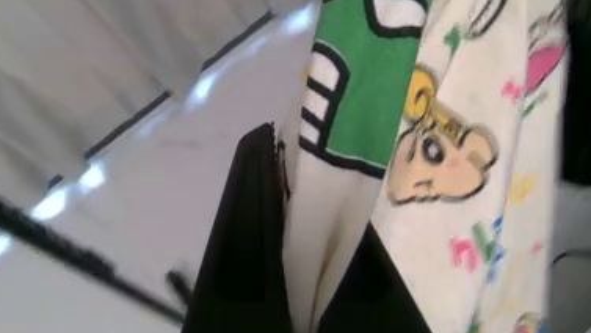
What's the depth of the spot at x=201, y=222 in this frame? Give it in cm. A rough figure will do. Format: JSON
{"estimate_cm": 127}

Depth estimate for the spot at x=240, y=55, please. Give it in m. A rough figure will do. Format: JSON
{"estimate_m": 1.49}

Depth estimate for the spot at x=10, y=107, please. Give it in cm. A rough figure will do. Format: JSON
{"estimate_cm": 120}

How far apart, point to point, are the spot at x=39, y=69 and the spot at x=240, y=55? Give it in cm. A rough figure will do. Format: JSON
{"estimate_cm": 56}

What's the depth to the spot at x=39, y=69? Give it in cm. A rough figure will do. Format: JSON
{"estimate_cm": 121}

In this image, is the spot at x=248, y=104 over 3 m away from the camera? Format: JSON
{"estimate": false}

